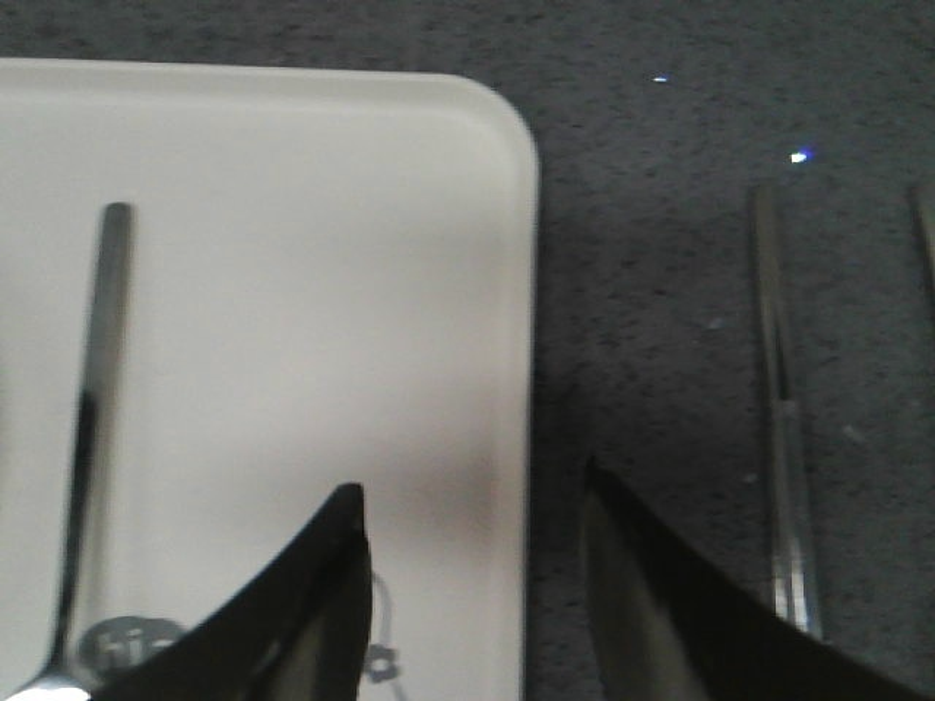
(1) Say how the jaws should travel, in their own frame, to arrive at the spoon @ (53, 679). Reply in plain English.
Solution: The fingertips will meet the spoon @ (53, 679) after a gripper-frame move of 12.2 centimeters to the left, 9.6 centimeters down and 6.2 centimeters forward.
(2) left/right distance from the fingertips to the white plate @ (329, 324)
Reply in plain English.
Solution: I need to move sideways to line up with the white plate @ (329, 324), and the move is 4.8 centimeters to the left.
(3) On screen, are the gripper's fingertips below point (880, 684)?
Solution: Nope.
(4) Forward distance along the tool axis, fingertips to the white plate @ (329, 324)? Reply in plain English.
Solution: Counting only the direction the gripper points, the white plate @ (329, 324) is ahead of the jaw tips by 12.3 centimeters.
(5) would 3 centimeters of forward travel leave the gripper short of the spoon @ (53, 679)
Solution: yep
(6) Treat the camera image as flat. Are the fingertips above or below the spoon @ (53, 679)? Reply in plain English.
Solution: The fingertips appear above the spoon @ (53, 679) in the camera image.
